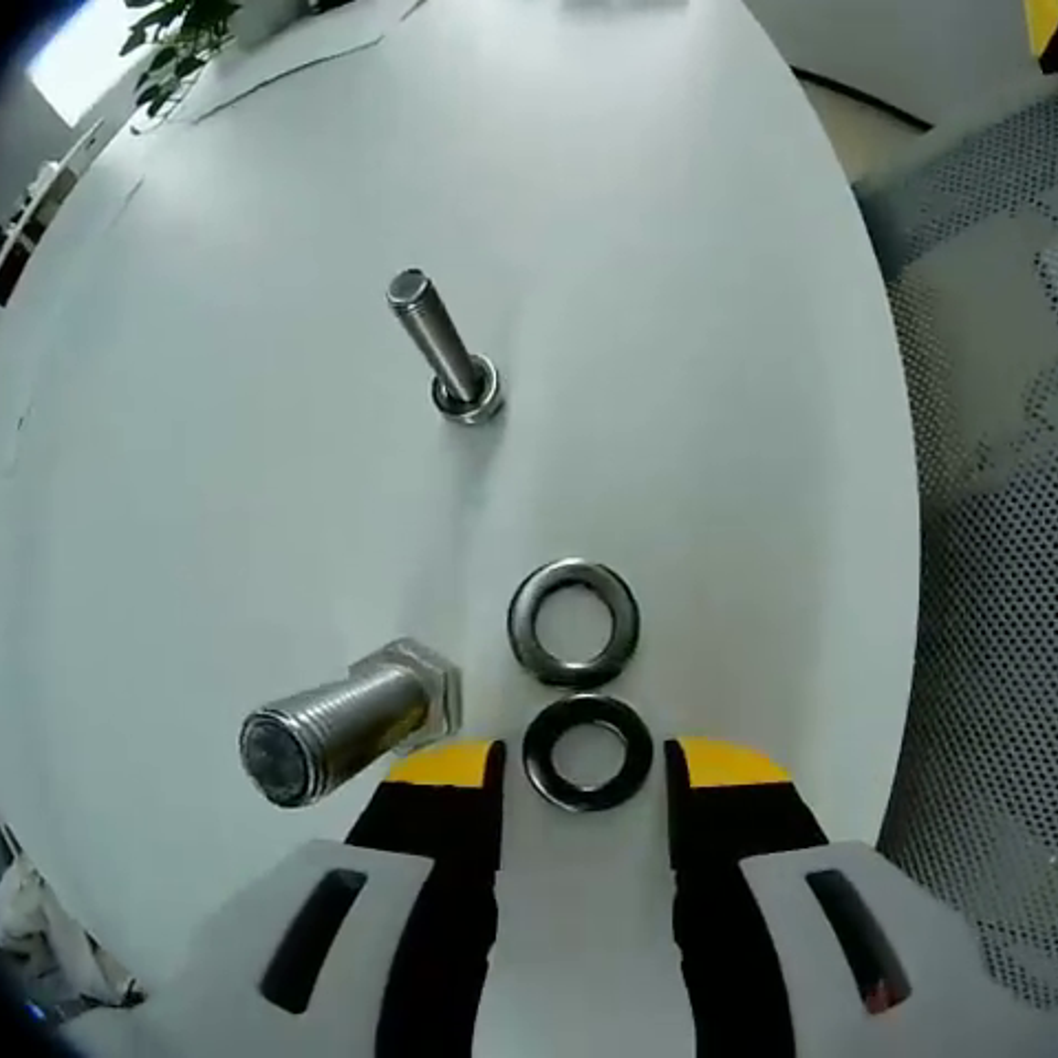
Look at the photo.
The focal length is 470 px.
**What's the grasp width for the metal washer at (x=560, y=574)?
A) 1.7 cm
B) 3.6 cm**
B

